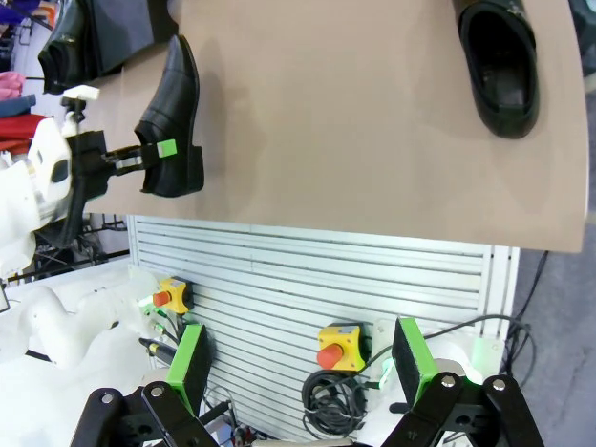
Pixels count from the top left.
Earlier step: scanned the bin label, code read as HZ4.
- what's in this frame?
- A wrist camera view of a tan tabletop with black shoes on it, another robot gripper by one of the shoes, and a white ribbed panel with red and yellow emergency stop buttons below.
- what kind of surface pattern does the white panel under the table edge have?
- Parallel ridges or slats
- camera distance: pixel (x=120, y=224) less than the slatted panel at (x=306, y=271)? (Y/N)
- N
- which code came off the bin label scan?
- The bin label code was HZ4.
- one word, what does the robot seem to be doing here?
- Grasping
